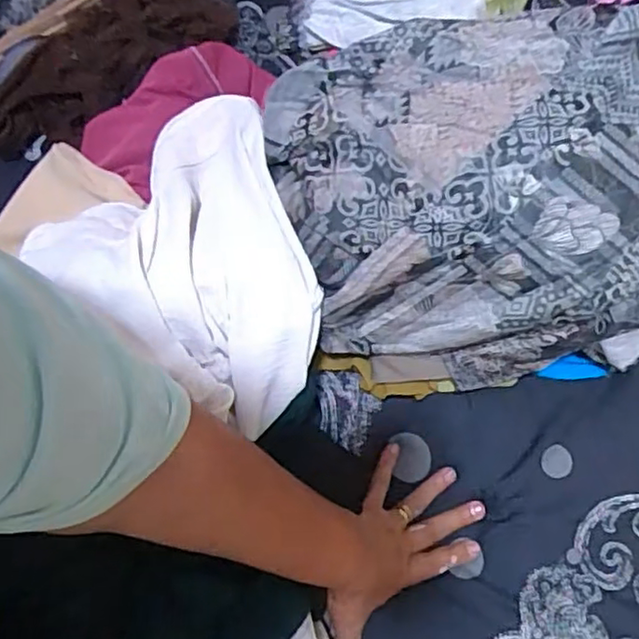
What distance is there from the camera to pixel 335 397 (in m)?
0.60

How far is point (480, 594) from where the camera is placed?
56.1 centimetres

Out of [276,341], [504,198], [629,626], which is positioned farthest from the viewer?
[629,626]

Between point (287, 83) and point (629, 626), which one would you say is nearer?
point (287, 83)

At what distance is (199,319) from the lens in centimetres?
43.8

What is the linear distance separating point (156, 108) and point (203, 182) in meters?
0.17

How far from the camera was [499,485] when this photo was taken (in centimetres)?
58.4

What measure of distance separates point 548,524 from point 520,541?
2.9 centimetres

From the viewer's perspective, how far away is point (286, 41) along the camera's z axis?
1.696ft

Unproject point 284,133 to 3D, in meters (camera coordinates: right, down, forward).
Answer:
(-0.025, -0.134, 0.454)

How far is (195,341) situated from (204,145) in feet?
0.54

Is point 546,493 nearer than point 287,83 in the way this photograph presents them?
No

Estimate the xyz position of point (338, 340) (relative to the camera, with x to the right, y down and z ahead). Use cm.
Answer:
(1.5, 1.7, 51.3)

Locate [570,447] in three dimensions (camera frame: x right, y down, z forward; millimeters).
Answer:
(224, 114, 576)

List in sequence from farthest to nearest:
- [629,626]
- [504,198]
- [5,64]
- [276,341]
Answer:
[5,64]
[629,626]
[276,341]
[504,198]

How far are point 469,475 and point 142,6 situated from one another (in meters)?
0.56

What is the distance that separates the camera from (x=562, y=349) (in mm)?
508

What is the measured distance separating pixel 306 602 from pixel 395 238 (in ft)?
0.92

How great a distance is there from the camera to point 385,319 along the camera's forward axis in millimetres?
495

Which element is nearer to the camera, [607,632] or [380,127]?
[380,127]

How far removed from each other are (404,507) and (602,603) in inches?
6.99

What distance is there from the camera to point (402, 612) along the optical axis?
1.856 feet

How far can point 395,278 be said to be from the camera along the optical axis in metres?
0.45
